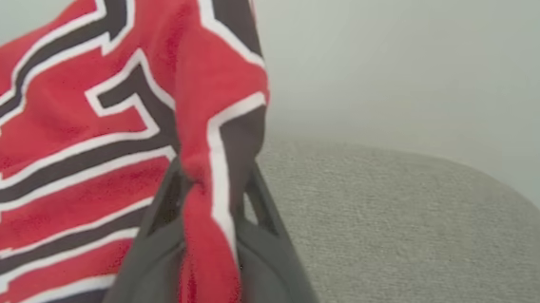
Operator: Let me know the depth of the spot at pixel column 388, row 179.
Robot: I'd estimate 32.2 cm.
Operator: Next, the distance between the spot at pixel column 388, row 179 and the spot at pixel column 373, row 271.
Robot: Best guess: 9.3 cm.
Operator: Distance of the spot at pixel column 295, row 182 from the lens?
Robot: It's 29.0 cm away.
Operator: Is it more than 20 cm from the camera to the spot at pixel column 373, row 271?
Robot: yep
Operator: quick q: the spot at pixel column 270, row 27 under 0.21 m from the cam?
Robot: nope
